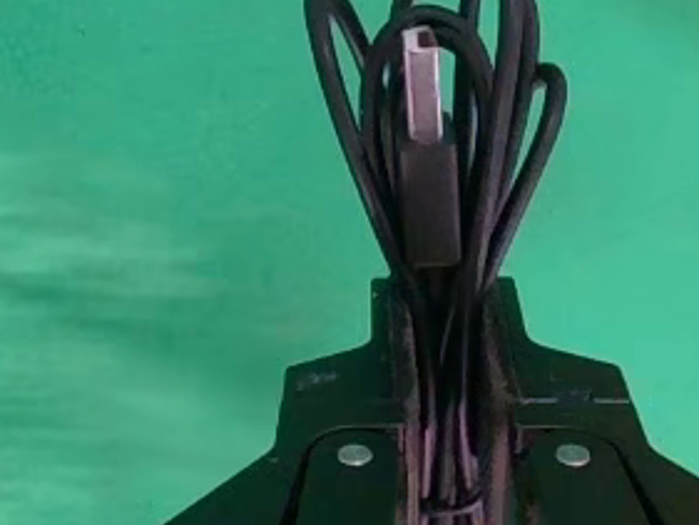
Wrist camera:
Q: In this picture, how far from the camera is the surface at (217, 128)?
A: Around 23.6 cm.
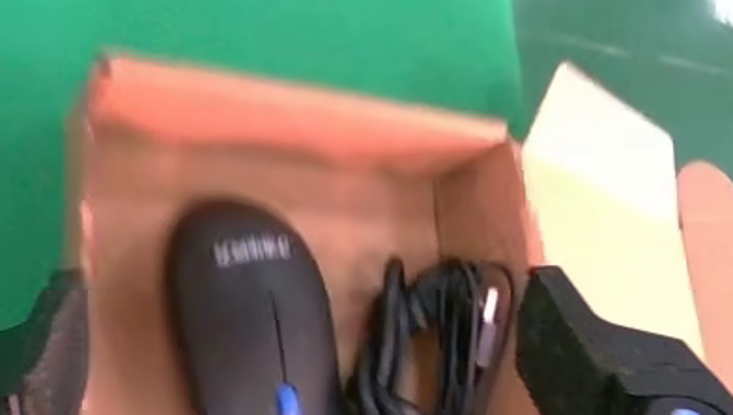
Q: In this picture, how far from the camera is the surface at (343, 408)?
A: Around 29.9 cm.
